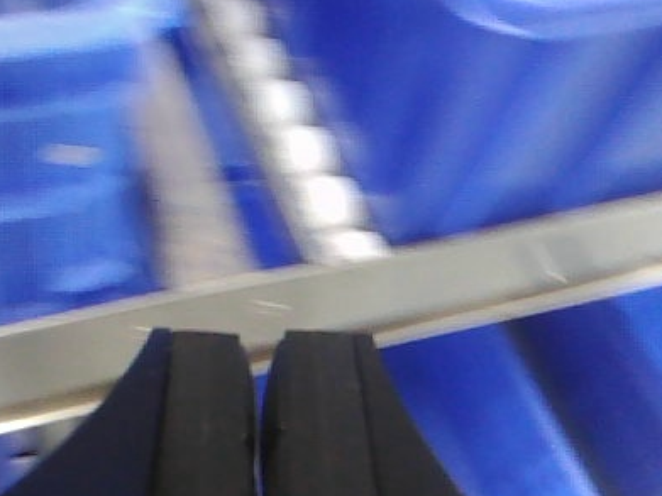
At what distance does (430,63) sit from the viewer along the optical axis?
1.128 feet

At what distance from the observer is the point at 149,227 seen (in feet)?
1.27

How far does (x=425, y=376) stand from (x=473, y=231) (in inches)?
22.92

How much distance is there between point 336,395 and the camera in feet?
0.33

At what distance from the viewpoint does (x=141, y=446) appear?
8.7 centimetres

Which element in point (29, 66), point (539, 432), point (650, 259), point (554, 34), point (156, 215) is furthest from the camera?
point (539, 432)

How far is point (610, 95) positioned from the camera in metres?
0.38

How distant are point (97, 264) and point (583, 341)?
698 mm

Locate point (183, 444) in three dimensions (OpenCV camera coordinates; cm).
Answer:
(-1.6, 2.1, 9.0)

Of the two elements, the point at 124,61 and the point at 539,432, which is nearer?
the point at 124,61

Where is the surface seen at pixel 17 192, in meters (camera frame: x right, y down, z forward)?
(-0.106, -0.019, 0.274)

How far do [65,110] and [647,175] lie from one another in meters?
0.32

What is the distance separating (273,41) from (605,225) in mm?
218

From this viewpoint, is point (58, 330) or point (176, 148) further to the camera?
point (176, 148)

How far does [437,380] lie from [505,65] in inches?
27.38

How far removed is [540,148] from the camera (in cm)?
39.0

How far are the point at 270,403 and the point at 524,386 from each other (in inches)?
31.51

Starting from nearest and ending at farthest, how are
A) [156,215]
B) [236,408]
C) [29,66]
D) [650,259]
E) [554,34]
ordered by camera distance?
[236,408] → [29,66] → [554,34] → [156,215] → [650,259]

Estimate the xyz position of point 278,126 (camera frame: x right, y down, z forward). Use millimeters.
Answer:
(-29, -68, 462)

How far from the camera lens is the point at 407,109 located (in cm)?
37.9

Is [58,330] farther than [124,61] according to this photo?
Yes

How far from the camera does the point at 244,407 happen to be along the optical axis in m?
0.10

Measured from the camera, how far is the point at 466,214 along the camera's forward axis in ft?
1.37
